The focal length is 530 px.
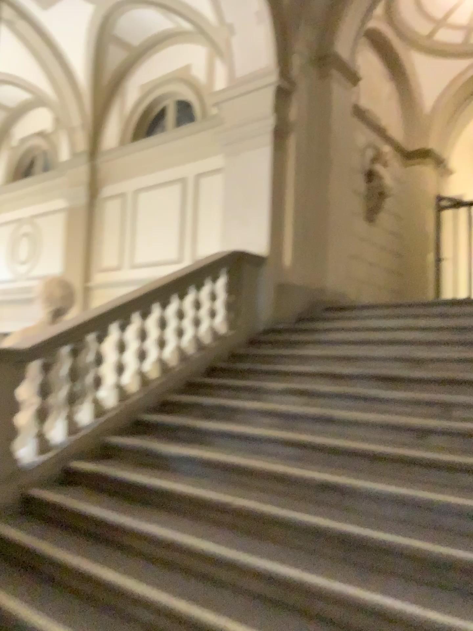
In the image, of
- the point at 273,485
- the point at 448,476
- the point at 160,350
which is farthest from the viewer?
the point at 160,350

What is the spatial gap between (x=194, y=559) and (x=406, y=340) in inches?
116

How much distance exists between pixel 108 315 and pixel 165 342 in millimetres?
711

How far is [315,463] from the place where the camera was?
10.8ft

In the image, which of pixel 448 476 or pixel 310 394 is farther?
pixel 310 394

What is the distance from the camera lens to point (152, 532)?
2.88m

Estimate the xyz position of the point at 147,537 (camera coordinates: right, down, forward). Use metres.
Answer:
(-0.49, 1.21, 2.89)

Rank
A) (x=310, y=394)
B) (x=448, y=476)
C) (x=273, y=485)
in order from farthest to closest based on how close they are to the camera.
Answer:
(x=310, y=394)
(x=273, y=485)
(x=448, y=476)

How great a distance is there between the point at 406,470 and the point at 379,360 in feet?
5.37

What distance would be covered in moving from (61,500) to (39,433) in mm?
728

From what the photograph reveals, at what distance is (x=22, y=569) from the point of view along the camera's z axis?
119 inches

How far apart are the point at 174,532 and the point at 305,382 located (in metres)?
1.91

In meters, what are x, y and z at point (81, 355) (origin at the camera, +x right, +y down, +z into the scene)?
(-1.24, 0.33, 4.24)

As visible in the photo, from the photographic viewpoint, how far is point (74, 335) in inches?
165

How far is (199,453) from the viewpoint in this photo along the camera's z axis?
3.57 m

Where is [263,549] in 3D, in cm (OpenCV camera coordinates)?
(13, 114, 257)

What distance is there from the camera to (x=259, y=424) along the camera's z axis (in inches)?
153

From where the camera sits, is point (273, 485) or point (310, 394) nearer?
point (273, 485)

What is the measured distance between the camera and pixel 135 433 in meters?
4.16

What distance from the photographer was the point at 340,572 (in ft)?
7.73

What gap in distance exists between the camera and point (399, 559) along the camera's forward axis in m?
2.41

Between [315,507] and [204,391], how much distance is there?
206 centimetres

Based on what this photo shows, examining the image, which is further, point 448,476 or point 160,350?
point 160,350
